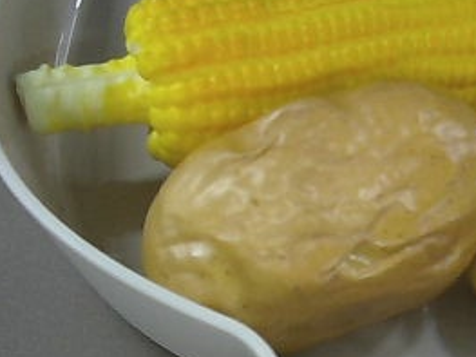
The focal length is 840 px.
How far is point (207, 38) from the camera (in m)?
0.212
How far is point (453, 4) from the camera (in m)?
0.226
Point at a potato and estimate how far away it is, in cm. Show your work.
Location: (339, 211)
Edge pixels: (284, 105), (363, 325)
Span in pixels = sqrt((363 - 284)**2 + (325 - 105)**2) = 234 px
True span ~ 5.8 cm
Distance = focal length * true span / span in pixels = 840 * 5.8 / 234 = 20.8 cm
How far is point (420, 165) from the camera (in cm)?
20.4
